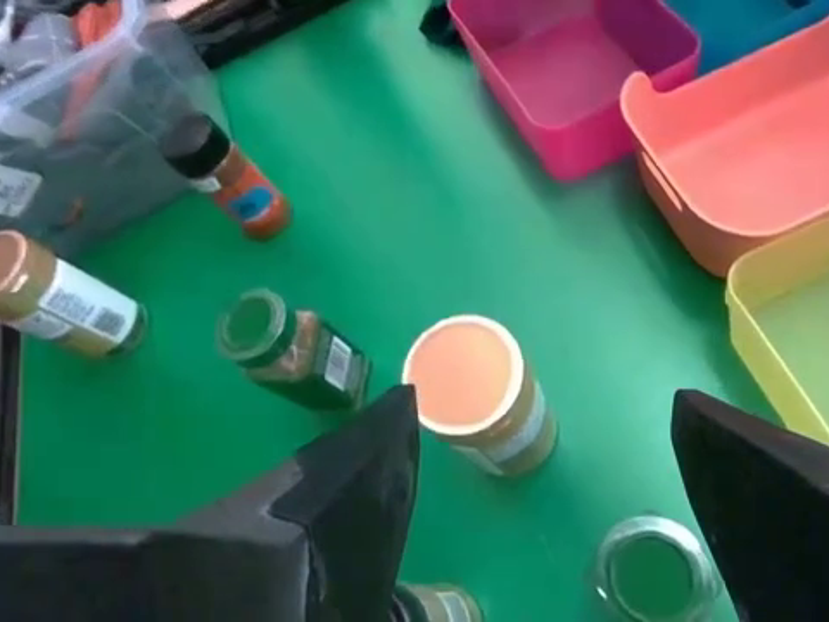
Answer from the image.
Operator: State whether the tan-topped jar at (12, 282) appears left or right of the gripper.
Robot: Looks like left.
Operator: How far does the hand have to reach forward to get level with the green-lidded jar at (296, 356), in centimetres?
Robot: About 19.3 centimetres.
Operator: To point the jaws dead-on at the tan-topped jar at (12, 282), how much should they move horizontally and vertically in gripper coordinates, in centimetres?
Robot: Aligning the claw with the tan-topped jar at (12, 282) in the gripper's frame takes 32.9 centimetres left and 5.3 centimetres down.
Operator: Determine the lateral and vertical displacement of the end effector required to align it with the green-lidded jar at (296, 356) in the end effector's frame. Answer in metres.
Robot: The in-plane displacement from the gripper axis to the green-lidded jar at (296, 356) amounts to 0.124 metres left and 0.078 metres down.
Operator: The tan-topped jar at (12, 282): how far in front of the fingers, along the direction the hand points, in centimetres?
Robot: 25.4 centimetres or so.
